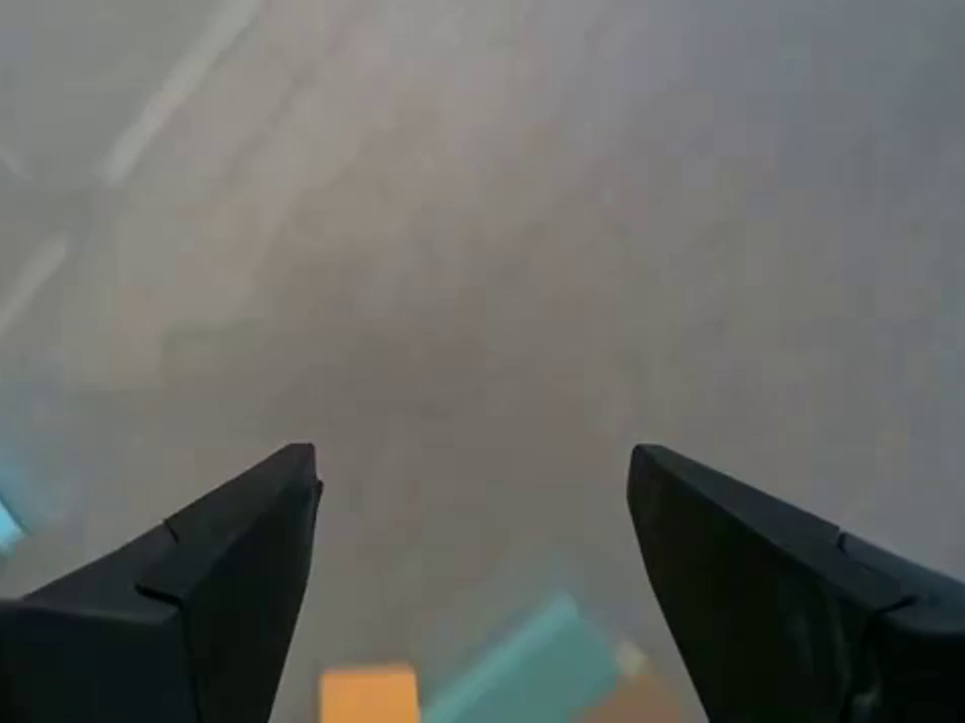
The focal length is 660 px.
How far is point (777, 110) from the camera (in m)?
0.20
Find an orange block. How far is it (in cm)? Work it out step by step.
Position in the image: (369, 693)
Edges: (321, 693), (416, 693)
Apparent size = 416 - 321 = 95 px
True size ≈ 3.0 cm
Distance from the camera = focal length * true size / apparent size = 660 * 3.0 / 95 = 20.8 cm
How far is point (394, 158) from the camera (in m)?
0.19
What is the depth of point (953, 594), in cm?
5.9
